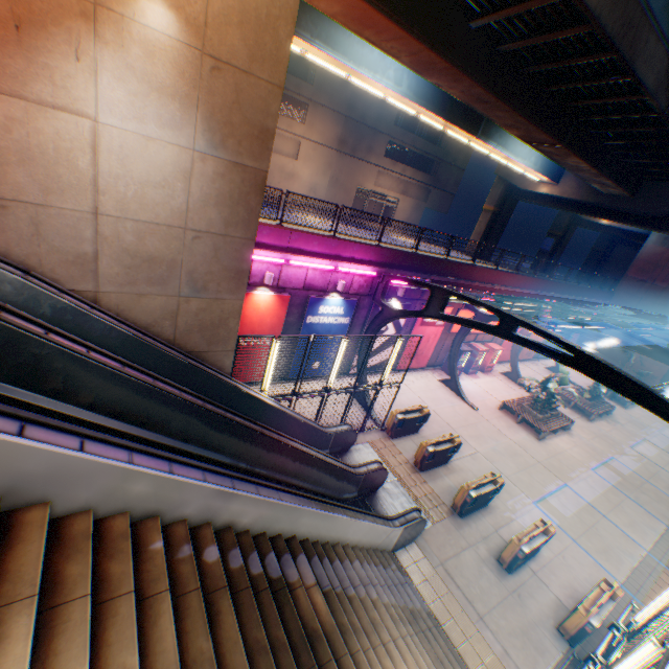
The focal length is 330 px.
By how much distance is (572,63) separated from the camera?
1198 centimetres

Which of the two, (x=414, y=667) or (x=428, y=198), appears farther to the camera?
(x=428, y=198)

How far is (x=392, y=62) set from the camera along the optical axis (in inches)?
630

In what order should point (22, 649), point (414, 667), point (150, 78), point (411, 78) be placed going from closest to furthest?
point (22, 649), point (150, 78), point (414, 667), point (411, 78)

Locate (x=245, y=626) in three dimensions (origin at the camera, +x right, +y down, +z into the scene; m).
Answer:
(-1.14, 3.72, 4.25)

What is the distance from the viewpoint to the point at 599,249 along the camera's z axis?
47.8 m

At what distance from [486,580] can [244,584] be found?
890 centimetres

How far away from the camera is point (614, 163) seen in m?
19.9

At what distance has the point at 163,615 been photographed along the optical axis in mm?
3531

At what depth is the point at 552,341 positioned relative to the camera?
366 inches

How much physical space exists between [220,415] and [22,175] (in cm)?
513

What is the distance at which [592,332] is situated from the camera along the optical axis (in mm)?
14523

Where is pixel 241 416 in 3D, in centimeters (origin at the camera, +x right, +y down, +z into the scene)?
(-204, 181, 737)

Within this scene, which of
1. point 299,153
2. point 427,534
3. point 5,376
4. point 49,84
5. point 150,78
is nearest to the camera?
point 5,376

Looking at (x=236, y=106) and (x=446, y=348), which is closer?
(x=236, y=106)

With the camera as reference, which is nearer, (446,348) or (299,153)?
(446,348)

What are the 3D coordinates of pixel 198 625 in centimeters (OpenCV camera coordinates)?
(-152, 324, 372)

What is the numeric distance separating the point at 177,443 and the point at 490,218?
34483 millimetres

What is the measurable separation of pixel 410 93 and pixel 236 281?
618 inches

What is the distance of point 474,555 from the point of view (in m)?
10.7

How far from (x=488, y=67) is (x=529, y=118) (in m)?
3.68

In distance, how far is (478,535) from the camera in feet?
37.6

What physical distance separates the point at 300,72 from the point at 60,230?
31360 mm
